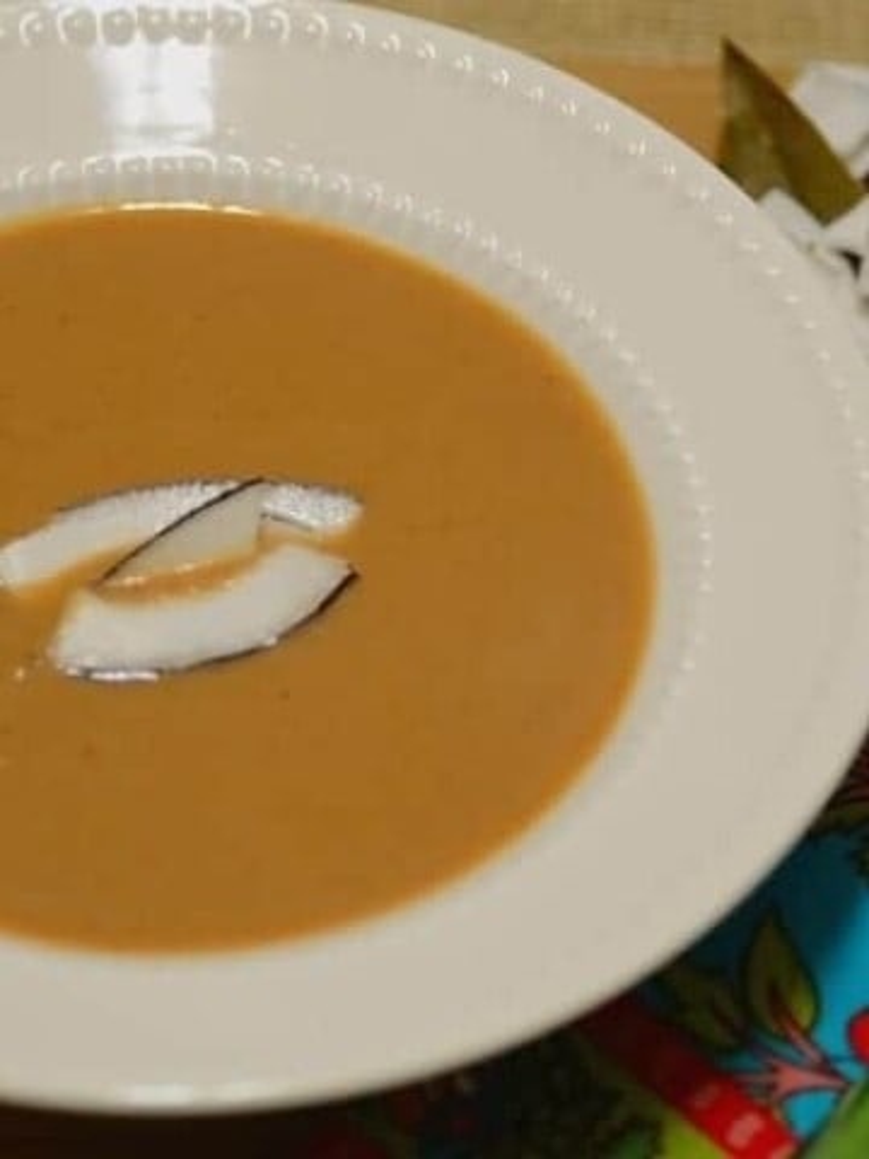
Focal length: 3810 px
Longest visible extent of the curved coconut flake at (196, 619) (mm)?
around 48 mm

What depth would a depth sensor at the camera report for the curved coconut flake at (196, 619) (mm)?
around 582 mm

